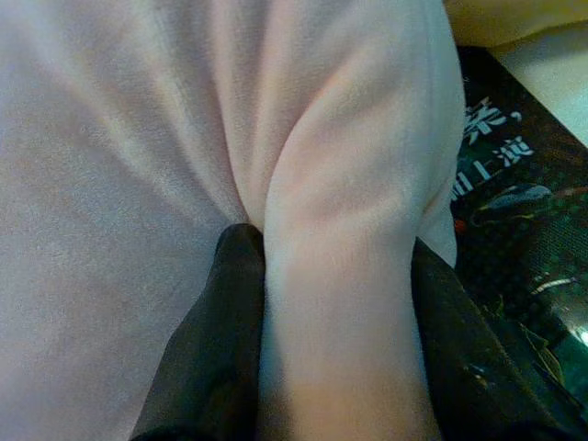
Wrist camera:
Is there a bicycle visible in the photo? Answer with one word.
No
What's the as-the-crow-flies distance from the point at (131, 303) to the pink pillow at (340, 277)? Answer in centimeters. No need to be exact.
5 centimetres
Check whether the distance from the camera to the point at (58, 245) is below 4 centimetres. Write 1 for yes and 0 for no.
0
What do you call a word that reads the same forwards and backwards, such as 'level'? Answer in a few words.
A palindrome
How far back from the lens is the pink pillow at (340, 277)? Answer in centimeters. No need to be exact.
6 centimetres
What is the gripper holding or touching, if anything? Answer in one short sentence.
The gripper is pinching a fold of soft, pale pinkish fabric.
Camera distance of the point at (387, 82)? Answer in centimeters. No need to be exact.
7 centimetres
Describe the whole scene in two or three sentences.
A pale, soft piece of fabric with a pinkish tint fills most of the view, bunched into folds between two dark gripper fingers. To the right is a dark, printed surface with white characters on it. A bit of yellowish material shows in the top right corner.
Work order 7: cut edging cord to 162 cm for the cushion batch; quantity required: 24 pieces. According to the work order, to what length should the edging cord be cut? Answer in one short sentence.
The edging cord should be cut to 162 cm.
